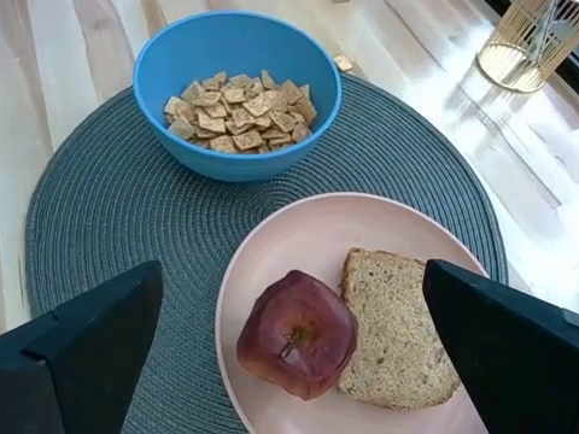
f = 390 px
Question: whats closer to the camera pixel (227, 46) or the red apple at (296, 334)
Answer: The red apple at (296, 334)

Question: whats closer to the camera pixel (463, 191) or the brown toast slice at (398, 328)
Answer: The brown toast slice at (398, 328)

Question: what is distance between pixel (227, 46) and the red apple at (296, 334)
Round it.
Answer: 25 centimetres

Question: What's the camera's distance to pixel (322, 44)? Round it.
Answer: 43 centimetres

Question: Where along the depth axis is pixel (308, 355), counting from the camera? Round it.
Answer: 19 centimetres

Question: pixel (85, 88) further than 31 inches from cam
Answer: Nope

